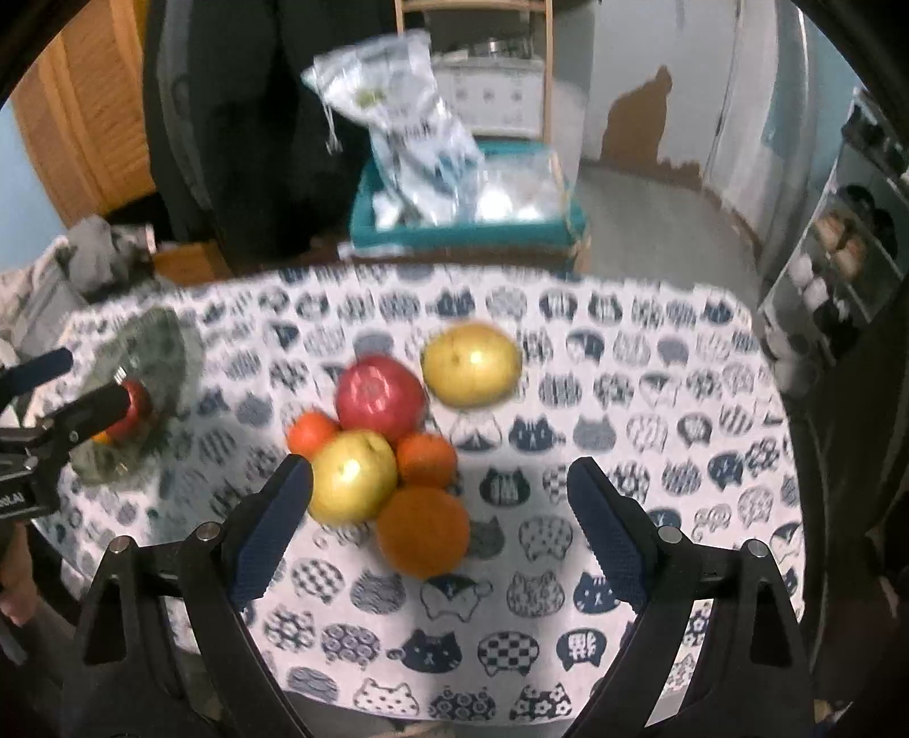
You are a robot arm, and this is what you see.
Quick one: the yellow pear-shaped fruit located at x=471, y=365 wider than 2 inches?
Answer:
yes
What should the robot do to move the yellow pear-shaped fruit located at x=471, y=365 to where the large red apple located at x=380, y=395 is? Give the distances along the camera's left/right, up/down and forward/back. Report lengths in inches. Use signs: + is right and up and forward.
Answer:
(-2.6, -0.9, -0.3)
